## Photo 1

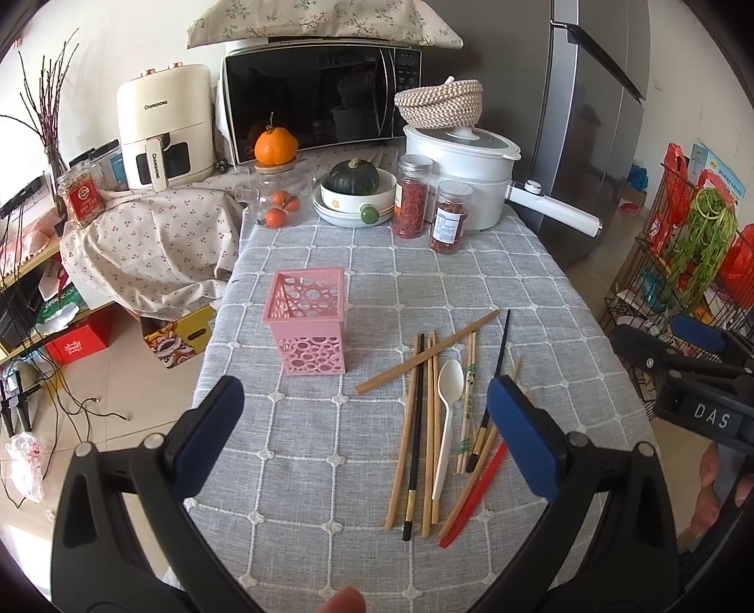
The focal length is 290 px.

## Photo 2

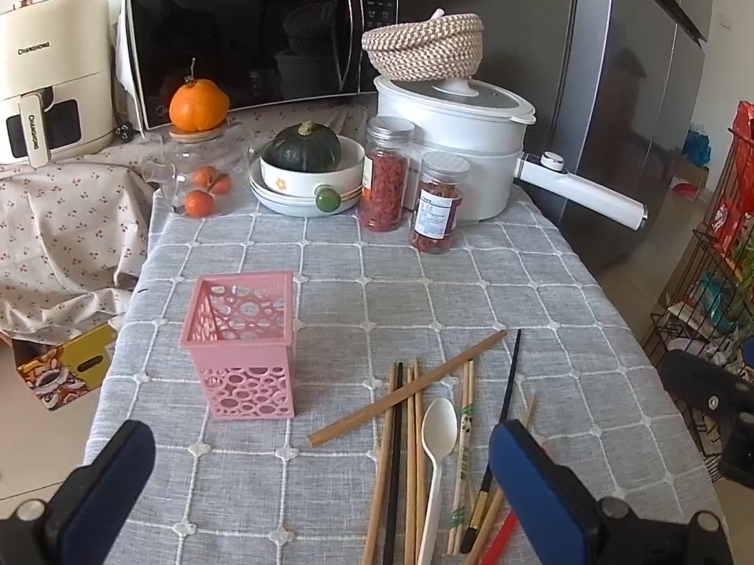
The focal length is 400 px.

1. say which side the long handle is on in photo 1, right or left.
right
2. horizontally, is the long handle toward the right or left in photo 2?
right
